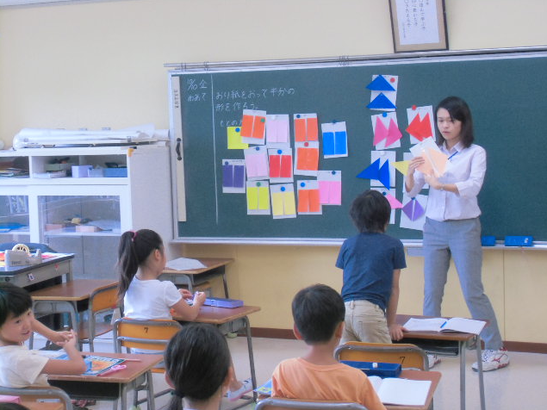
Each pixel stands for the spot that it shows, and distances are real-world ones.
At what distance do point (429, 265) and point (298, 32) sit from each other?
1925 mm

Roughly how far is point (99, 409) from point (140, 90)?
8.46 ft

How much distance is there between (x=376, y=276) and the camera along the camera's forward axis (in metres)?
3.36

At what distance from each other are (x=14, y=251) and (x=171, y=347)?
2727mm

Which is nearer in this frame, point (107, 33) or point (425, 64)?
point (425, 64)

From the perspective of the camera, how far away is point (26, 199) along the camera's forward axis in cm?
589

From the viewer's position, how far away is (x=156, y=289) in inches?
146

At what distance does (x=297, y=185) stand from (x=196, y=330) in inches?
138

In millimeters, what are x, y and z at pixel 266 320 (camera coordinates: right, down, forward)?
(-53, 885, 5711)

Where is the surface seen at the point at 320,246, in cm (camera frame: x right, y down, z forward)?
(35, 31, 549)

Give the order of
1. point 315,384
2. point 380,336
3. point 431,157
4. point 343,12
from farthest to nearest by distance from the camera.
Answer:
1. point 343,12
2. point 431,157
3. point 380,336
4. point 315,384

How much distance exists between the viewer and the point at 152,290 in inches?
146

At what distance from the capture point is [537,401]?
13.7 feet

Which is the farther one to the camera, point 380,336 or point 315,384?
point 380,336

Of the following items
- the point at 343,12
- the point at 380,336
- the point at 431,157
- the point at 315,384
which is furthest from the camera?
the point at 343,12

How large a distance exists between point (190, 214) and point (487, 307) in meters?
2.27

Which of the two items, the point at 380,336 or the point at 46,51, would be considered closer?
the point at 380,336

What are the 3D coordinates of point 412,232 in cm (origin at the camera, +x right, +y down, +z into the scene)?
(95, 19, 513)

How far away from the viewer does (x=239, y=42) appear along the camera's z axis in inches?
218

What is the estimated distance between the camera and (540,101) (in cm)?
479

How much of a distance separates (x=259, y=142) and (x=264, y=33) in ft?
2.64

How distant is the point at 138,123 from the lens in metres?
5.87

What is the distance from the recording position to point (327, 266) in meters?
5.49
